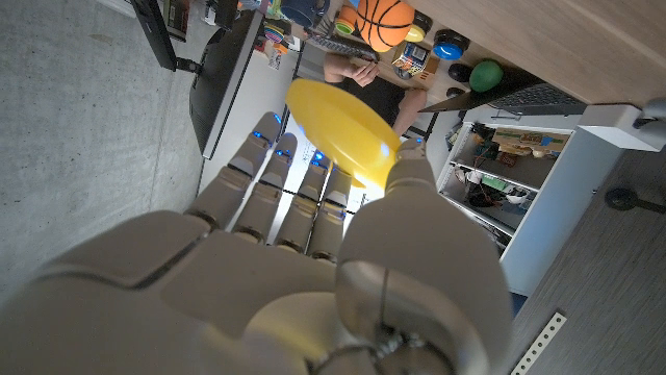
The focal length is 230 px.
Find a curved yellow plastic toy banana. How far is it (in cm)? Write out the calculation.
Location: (341, 132)
Edge pixels: (321, 152), (368, 106)
Span in pixels = √((368 - 321)² + (152 - 106)²) = 66 px
Physical span ≈ 3.6 cm
Distance from the camera = focal length × physical span / span in pixels = 230 × 3.6 / 66 = 12.5 cm
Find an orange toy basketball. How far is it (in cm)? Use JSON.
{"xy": [387, 17], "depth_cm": 43.1}
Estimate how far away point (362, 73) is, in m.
0.909
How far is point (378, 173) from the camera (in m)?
0.134
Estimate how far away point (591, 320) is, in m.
0.880
